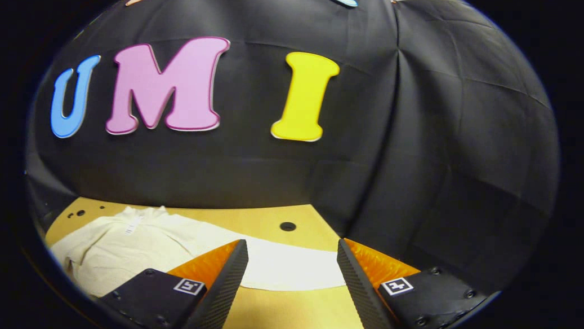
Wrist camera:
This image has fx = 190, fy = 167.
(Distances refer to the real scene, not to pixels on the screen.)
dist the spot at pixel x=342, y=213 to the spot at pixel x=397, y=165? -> about 33.4 cm
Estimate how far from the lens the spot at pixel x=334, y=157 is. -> about 65.7 cm
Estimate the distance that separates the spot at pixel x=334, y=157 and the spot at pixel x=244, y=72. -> about 45.1 cm
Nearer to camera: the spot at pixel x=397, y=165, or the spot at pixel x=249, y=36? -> the spot at pixel x=249, y=36
